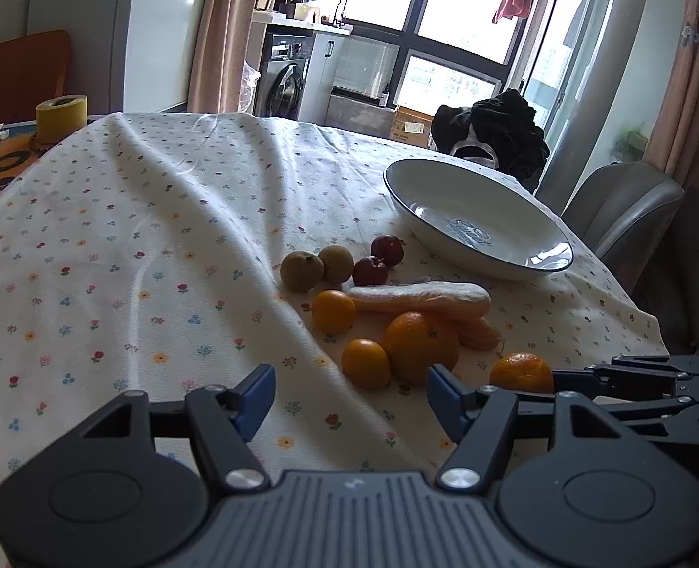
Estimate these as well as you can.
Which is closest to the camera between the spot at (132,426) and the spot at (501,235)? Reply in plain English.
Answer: The closer one is the spot at (132,426).
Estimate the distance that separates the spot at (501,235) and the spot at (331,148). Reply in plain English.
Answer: 249 millimetres
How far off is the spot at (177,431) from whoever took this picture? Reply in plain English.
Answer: Somewhere near 86 millimetres.
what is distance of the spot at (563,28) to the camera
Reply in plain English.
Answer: The camera is 1519 millimetres from the spot at (563,28).
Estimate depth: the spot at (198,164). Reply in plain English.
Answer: 352 millimetres, roughly.
